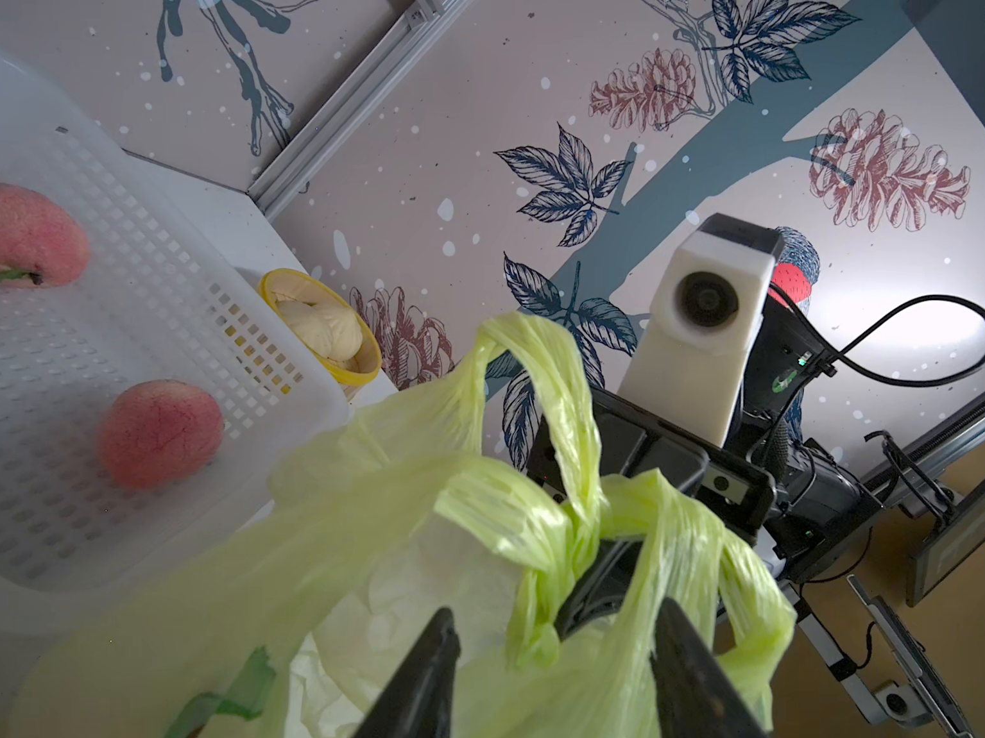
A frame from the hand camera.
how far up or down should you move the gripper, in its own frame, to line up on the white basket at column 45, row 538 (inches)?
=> 4.0 inches down.
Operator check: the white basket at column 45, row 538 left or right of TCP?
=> Left.
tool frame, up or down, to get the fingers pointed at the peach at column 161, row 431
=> Down.
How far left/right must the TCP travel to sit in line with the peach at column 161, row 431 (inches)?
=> 10.0 inches to the left.
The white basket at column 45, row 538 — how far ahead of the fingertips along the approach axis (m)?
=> Approximately 0.120 metres.
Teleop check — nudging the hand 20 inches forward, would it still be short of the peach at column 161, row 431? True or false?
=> False.
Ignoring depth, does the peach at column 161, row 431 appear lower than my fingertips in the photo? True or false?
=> False.
